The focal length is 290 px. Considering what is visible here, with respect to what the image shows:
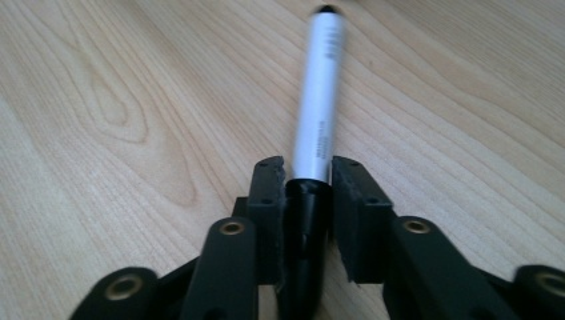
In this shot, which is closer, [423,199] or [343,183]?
[343,183]

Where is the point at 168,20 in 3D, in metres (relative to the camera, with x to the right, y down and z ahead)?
(-0.059, -0.073, 0.150)

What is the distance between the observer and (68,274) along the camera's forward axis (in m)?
0.103

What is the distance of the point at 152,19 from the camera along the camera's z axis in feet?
0.494

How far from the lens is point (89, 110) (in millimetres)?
129

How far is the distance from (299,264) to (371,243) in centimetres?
2.2

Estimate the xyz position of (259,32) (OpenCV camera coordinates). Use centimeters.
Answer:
(-1.2, -6.5, 14.7)

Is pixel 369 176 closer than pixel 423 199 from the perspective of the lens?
Yes

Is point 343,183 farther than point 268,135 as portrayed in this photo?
No

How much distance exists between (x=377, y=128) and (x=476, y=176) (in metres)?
0.044

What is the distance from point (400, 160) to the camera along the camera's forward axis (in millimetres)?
120

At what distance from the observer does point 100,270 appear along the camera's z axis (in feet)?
0.341

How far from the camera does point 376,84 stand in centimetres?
13.4

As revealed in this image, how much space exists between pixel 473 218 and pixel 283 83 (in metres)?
0.097

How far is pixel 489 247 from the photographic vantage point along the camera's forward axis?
0.107 meters

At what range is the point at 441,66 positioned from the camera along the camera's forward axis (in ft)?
0.455

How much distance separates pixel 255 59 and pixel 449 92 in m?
0.092

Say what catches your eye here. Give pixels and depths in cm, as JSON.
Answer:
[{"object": "white marker", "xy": [319, 100], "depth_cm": 12.1}]
